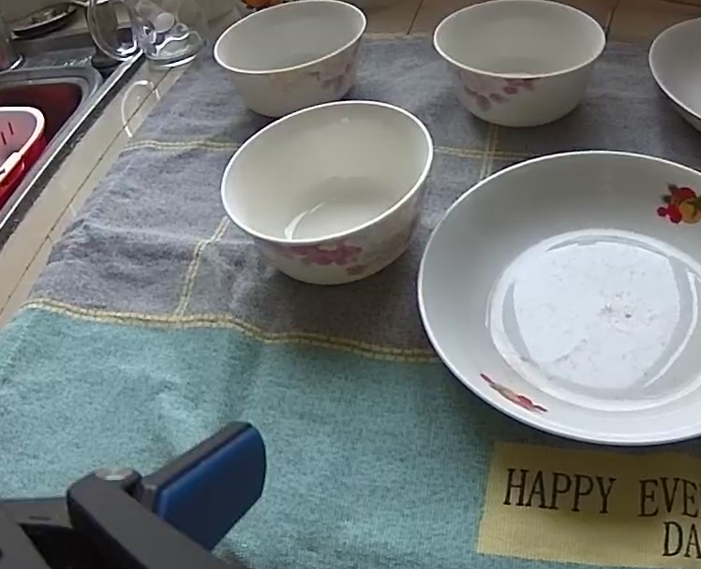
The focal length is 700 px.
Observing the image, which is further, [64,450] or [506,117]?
[506,117]

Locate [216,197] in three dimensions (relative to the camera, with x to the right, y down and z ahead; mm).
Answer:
(-85, -53, 432)

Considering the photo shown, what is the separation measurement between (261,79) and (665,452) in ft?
1.07

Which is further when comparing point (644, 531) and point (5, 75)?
point (5, 75)

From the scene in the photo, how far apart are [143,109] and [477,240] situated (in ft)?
1.07

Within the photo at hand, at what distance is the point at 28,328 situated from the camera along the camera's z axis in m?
0.37

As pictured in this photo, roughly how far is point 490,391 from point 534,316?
0.210 feet

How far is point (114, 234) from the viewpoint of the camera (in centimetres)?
41.1

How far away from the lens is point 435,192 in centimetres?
39.9

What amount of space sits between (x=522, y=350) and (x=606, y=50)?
0.965 ft

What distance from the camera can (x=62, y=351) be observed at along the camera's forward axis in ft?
1.20

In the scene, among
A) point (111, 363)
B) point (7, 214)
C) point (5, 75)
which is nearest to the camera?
point (111, 363)

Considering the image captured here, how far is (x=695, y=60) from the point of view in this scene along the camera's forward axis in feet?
1.44

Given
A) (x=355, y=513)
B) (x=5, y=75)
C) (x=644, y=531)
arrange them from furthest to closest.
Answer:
(x=5, y=75) → (x=355, y=513) → (x=644, y=531)

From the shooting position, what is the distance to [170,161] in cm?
46.6

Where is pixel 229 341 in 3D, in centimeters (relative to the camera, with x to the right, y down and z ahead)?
(-6.0, 2.7, 33.8)

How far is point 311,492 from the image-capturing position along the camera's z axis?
0.28 meters

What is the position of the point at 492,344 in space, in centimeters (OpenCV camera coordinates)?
(6.3, 2.7, 30.8)

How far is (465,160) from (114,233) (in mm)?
220

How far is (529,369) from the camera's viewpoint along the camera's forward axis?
0.984ft

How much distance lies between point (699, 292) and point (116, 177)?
37.2 centimetres

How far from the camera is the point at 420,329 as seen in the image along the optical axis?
334 millimetres

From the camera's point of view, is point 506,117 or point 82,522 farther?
point 506,117
